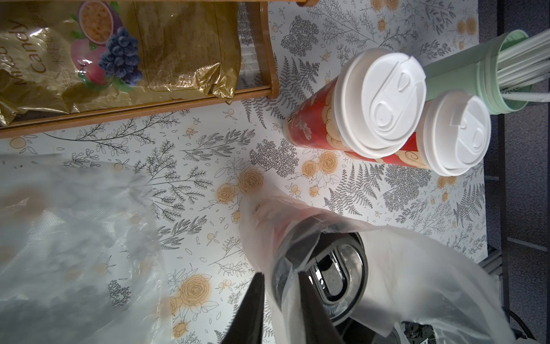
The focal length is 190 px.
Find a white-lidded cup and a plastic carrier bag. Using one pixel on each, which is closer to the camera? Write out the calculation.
White-lidded cup: pixel (361, 113), depth ≈ 15.2 cm
Plastic carrier bag: pixel (83, 288), depth ≈ 24.2 cm
Compare the depths: 15.2 < 24.2
Answer: white-lidded cup
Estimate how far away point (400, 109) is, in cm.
16.5
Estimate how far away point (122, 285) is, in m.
0.256
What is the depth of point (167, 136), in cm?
26.4
